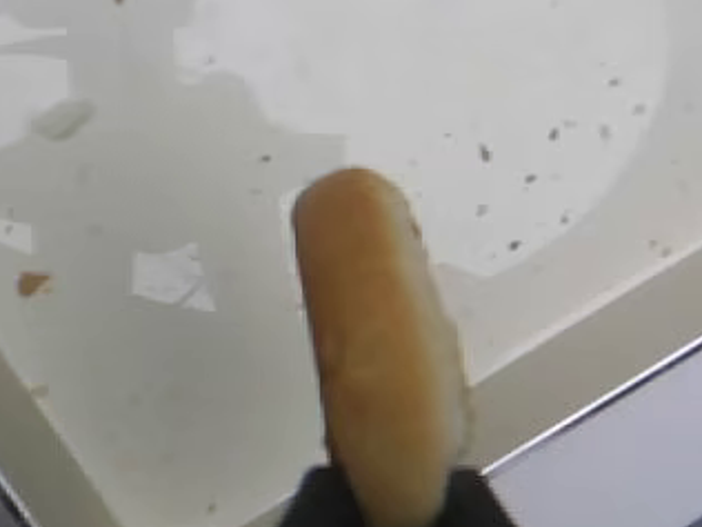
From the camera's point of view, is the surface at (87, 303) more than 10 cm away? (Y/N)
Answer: Y.
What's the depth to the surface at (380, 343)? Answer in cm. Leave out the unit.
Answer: 10.9
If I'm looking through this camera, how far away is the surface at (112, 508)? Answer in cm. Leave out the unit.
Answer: 25.1
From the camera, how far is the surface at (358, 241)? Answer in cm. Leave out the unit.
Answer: 11.7
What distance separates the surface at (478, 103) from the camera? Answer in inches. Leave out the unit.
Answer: 9.7
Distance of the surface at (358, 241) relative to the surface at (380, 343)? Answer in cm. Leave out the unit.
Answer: 1.3
